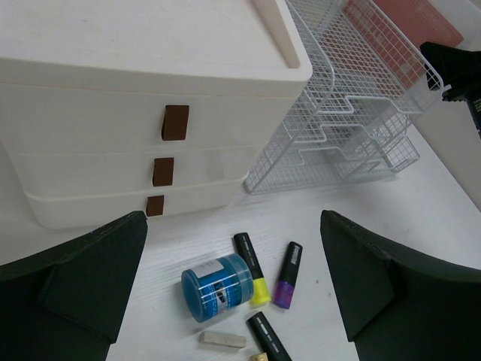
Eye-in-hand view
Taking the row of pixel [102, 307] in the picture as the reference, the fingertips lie above it.
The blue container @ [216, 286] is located 21.7 cm from the end effector's fingertips.
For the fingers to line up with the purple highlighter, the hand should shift 7.4 cm right.
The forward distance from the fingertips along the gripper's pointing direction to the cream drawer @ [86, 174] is 10.6 cm.
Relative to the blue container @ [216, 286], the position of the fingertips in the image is higher.
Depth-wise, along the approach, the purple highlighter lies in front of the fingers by 8.6 cm.
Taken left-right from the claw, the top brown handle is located 5.1 cm left.
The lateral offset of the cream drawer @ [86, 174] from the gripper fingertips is 14.7 cm left.
